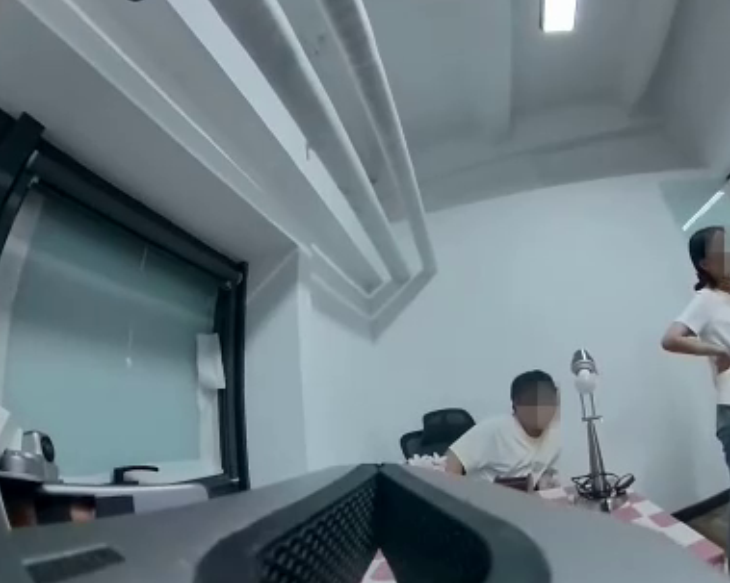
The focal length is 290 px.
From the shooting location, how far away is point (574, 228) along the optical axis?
1.774 m

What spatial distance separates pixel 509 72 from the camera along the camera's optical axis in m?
1.801

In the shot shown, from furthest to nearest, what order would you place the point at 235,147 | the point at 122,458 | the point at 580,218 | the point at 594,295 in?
the point at 580,218, the point at 594,295, the point at 235,147, the point at 122,458

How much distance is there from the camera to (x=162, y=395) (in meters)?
0.802

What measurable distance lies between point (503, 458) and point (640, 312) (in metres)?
1.364

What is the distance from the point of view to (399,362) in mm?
1855

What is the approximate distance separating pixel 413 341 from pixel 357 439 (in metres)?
0.755

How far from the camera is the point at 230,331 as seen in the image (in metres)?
1.067

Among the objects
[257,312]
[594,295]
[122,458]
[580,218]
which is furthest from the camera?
[580,218]

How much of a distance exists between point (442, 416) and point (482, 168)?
6.671 ft

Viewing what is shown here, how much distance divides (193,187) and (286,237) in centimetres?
38.7

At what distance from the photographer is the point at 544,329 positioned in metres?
1.618

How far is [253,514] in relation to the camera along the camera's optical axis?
0.199 ft

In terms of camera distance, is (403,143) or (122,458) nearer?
(122,458)

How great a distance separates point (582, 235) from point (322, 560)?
2.311m

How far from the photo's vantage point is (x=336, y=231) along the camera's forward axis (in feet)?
4.975

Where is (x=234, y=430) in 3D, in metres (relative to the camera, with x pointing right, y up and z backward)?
(-0.479, -0.489, -0.934)

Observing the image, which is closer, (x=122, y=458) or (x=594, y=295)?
(x=122, y=458)

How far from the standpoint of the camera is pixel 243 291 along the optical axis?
1.168m

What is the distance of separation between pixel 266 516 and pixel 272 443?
101.1 cm

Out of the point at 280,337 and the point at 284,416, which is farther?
the point at 280,337

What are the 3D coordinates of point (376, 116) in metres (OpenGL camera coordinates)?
(0.033, 0.584, -0.908)

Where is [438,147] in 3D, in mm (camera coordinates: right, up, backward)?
(654, 1338, -2526)
